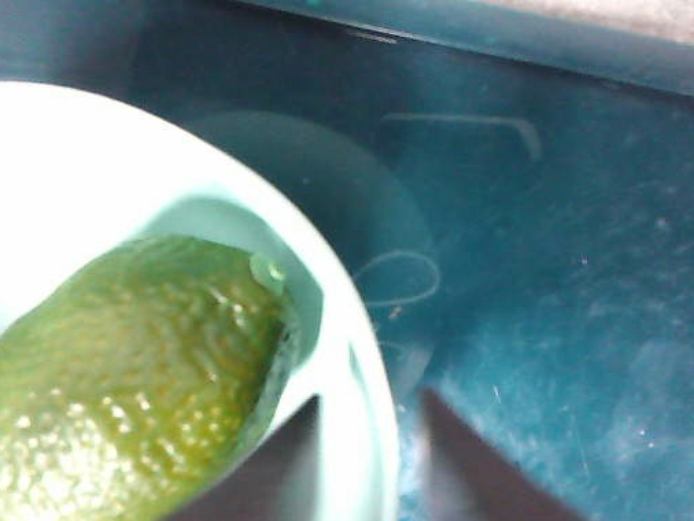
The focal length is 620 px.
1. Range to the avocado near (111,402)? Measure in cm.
10.1 centimetres
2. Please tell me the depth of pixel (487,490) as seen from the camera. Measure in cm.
8.3 centimetres
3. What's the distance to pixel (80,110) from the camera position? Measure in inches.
4.1 inches
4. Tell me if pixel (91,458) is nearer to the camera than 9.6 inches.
yes
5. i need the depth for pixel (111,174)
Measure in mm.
127 millimetres
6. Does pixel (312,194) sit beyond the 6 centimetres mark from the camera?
yes
